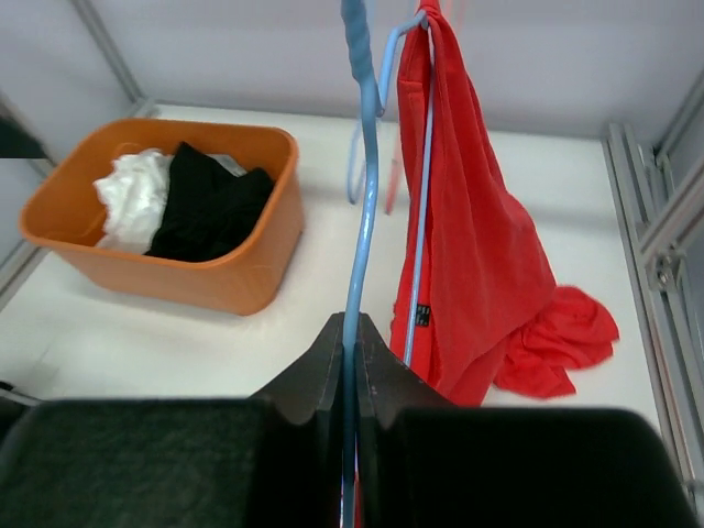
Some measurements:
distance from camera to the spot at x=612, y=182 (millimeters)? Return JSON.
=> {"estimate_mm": 743}
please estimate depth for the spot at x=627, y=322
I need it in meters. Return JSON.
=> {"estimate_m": 0.596}
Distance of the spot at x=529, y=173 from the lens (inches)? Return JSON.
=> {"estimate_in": 30.8}
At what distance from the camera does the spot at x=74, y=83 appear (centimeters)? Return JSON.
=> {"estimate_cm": 92.2}
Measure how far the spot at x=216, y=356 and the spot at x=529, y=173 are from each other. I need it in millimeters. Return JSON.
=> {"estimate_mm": 626}
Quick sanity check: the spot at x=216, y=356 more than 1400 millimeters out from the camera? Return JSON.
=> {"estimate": false}
